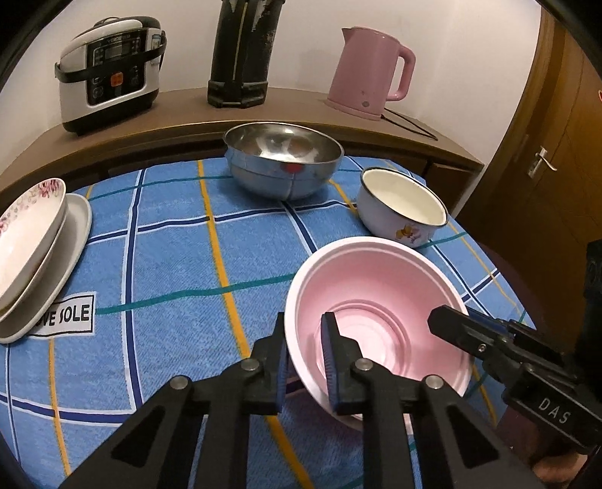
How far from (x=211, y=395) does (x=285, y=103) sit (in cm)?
50.6

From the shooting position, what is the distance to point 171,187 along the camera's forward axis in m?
0.227

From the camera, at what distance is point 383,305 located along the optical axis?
15.8 cm

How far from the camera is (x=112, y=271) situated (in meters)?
0.142

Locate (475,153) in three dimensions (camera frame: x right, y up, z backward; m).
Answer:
(0.656, 0.356, -0.648)

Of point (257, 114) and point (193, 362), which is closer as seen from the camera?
point (193, 362)

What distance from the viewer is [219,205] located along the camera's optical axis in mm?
221

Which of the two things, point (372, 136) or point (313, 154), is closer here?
point (313, 154)

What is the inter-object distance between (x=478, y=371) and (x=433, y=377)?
0.152 m

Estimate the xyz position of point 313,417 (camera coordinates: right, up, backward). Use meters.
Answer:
(0.007, -0.101, -0.108)

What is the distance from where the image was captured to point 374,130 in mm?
394

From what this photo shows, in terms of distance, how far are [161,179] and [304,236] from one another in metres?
0.185

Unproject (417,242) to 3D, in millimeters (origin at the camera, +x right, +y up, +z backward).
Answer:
(116, 4, -211)

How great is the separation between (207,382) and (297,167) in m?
0.172

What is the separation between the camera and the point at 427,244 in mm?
250

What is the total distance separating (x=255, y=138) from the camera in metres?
0.253

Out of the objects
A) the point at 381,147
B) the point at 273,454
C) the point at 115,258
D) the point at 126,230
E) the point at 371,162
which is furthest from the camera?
the point at 381,147

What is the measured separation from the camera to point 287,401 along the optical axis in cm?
11.3

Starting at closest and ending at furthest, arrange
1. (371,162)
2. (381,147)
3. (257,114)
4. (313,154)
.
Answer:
(313,154), (257,114), (371,162), (381,147)

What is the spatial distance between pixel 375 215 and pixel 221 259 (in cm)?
14.3

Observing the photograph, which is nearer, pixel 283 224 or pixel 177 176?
pixel 283 224

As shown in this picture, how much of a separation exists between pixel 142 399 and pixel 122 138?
12.19 inches

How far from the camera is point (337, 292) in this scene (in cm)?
15.1
